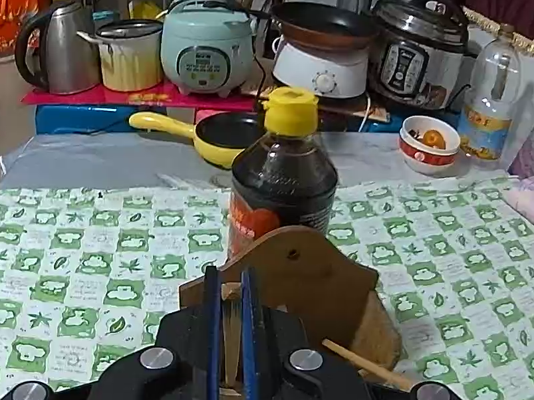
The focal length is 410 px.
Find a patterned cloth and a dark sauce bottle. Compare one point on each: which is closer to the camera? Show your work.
Patterned cloth: pixel (46, 286), depth ≈ 43.1 cm
Dark sauce bottle: pixel (282, 178), depth ≈ 25.6 cm
Depths: 25.6 < 43.1
Closer to the camera: dark sauce bottle
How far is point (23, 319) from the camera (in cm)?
38.5
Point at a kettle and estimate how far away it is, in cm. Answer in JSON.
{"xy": [68, 64], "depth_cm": 89.1}
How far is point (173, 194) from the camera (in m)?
0.604
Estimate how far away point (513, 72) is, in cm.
62.9
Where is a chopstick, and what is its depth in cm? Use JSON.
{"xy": [371, 367], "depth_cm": 24.3}
